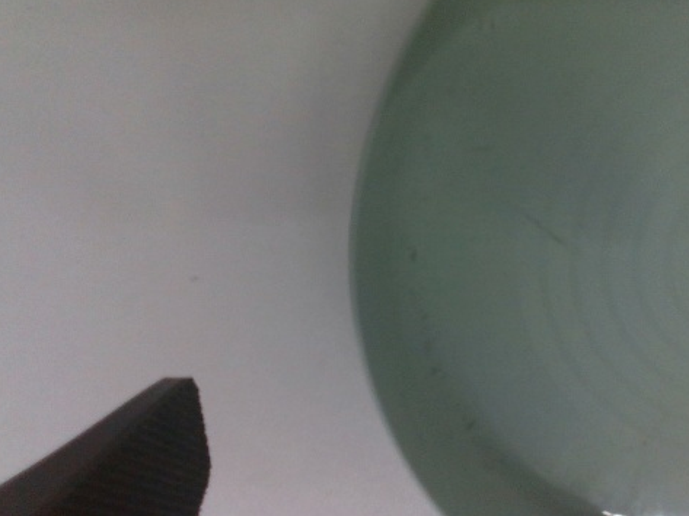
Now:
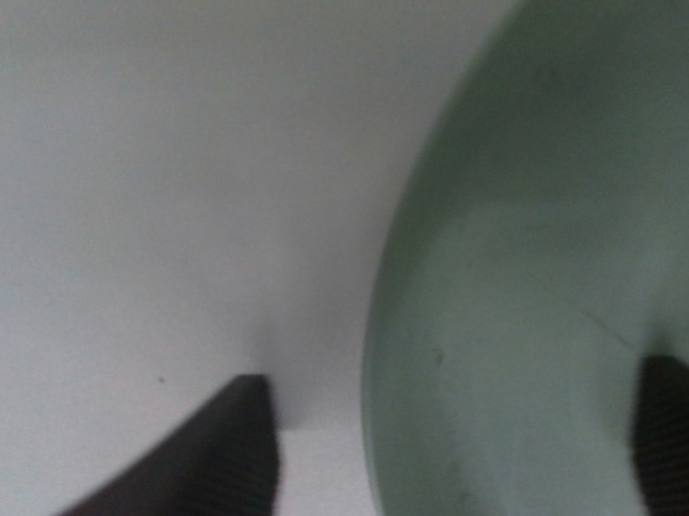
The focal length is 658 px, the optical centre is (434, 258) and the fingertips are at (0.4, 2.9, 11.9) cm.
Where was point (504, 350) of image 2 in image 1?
[466, 248]
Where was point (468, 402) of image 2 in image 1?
[438, 291]
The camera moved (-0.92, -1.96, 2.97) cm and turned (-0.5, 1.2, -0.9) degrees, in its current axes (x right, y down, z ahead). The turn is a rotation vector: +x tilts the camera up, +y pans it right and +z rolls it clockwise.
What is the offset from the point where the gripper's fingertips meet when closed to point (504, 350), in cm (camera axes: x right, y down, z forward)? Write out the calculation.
Same point in image 1: (466, 248)
Lens distortion: small
Corrected for the turn = (466, 248) rotated by (0.5, -1.2, 0.9) degrees = (452, 243)
Disparity in y = 243 - 350 = -107 px
Pixels from centre = 243 - 258 = -15 px
Depth = (focal length * move down - pixels from centre * move ahead) / disparity = (658 * (-1.96) - (-15) * 2.97) / (-107) = (-1289.68 - (-44.55)) / (-107) = -1245.13 / (-107) = 11.6 cm
Right of the camera = (x - centre x) * depth / focal length = (504 - 434) * 11.6 / 658 = 1.2 cm
Down from the camera = (y - centre y) * depth / focal length = (350 - 258) * 11.6 / 658 = 1.6 cm
Offset = (right, down, depth) - fingertips = (1.2, 1.6, 11.6) - (0.4, 2.9, 11.9) = (0.8, -1.3, -0.3) cm
Between the fingers? maybe
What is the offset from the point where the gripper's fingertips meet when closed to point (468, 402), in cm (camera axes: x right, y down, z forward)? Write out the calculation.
Same point in image 1: (438, 291)
Lens distortion: small
Corrected for the turn = (438, 291) rotated by (0.5, -1.2, 0.9) degrees = (424, 285)
Disparity in y = 285 - 402 = -117 px
Pixels from centre = 285 - 258 = 27 px
Depth = (focal length * move down - pixels from centre * move ahead) / disparity = (658 * (-1.96) - 27 * 2.97) / (-117) = (-1289.68 - 80.19) / (-117) = -1369.87 / (-117) = 11.7 cm
Right of the camera = (x - centre x) * depth / focal length = (468 - 434) * 11.7 / 658 = 0.6 cm
Down from the camera = (y - centre y) * depth / focal length = (402 - 258) * 11.7 / 658 = 2.6 cm
Offset = (right, down, depth) - fingertips = (0.6, 2.6, 11.7) - (0.4, 2.9, 11.9) = (0.2, -0.3, -0.2) cm
Between the fingers? yes
